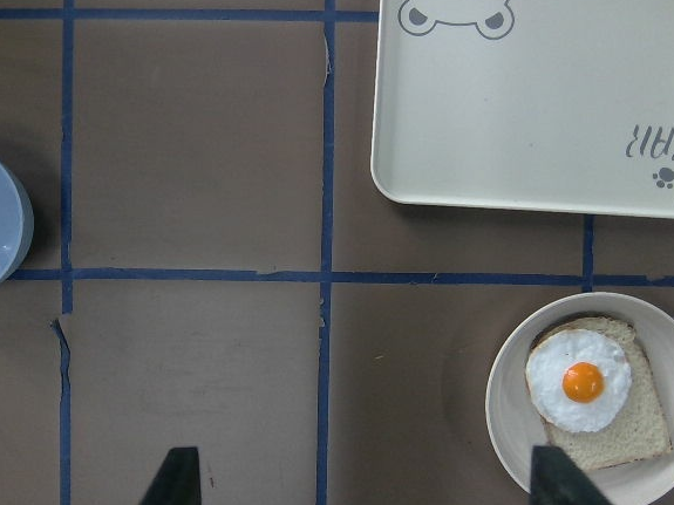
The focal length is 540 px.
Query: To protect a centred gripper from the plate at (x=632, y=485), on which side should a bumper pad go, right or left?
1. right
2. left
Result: 1
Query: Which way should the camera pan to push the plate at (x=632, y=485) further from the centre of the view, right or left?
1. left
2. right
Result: 1
